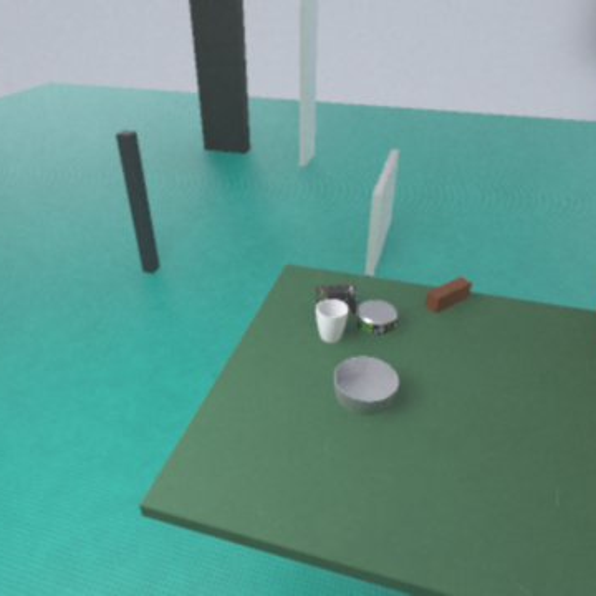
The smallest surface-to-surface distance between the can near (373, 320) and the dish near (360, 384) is 11.6 cm.
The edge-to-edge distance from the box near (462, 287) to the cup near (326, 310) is 21.0 cm.
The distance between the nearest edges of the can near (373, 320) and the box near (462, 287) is 9.0 cm.
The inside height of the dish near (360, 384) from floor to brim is 3.6 cm.
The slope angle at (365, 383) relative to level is 1°.
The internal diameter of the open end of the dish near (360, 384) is 10.9 cm.
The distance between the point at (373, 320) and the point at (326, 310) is 9.7 cm.
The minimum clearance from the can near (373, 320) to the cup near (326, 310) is 3.8 cm.
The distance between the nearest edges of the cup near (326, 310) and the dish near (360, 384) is 8.8 cm.
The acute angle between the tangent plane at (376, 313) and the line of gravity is 88°.
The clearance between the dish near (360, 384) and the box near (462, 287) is 24.9 cm.
